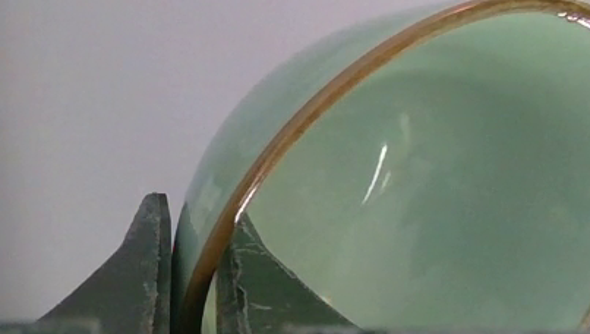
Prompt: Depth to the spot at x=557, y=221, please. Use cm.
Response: Depth: 18.7 centimetres.

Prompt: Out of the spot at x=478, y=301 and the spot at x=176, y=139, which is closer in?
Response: The spot at x=478, y=301, it seems.

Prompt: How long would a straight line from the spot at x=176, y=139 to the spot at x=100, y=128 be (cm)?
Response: My estimate is 10.1 centimetres.

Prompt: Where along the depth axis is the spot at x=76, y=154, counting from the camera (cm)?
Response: 79.4 centimetres, roughly.

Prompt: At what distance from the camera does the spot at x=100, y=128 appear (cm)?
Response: 79.5 centimetres, roughly.

